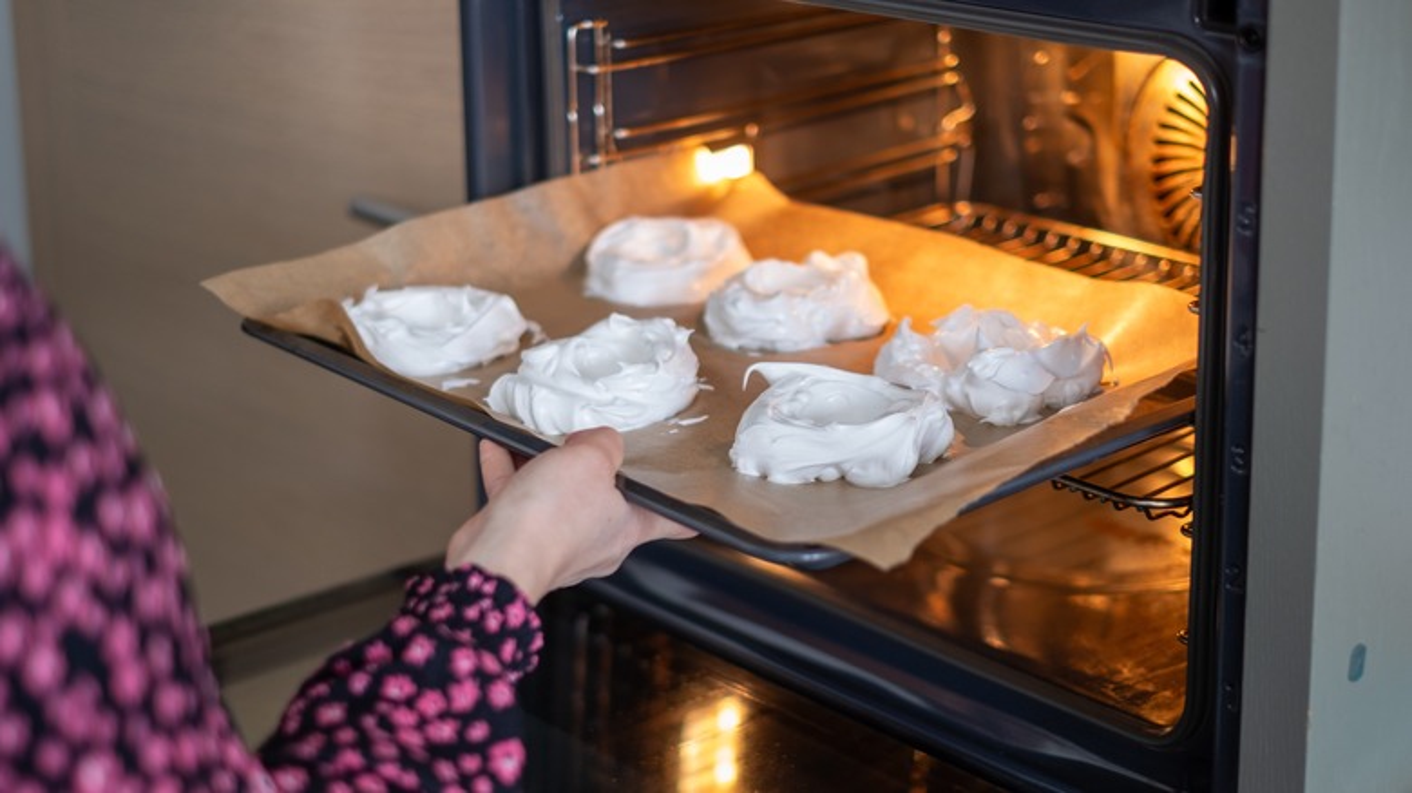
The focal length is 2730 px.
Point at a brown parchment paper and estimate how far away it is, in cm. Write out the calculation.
Location: (705, 428)
Opposite edges: (205, 283), (1161, 384)
Size in the image = √((1161 − 205)² + (384 − 283)²) = 961 px
Real size ≈ 54.4 cm
Depth = focal length × real size ÷ size in the image = 2730 × 54.4 ÷ 961 = 154.5 cm
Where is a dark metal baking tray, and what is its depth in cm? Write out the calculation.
Location: (661, 500)
Opposite edges: (241, 326), (1190, 420)
Size in the image = √((1190 − 241)² + (420 − 326)²) = 954 px
Real size ≈ 45.0 cm
Depth = focal length × real size ÷ size in the image = 2730 × 45.0 ÷ 954 = 128.8 cm
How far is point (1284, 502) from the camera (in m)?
1.199
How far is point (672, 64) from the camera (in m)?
1.644
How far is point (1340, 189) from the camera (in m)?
1.158
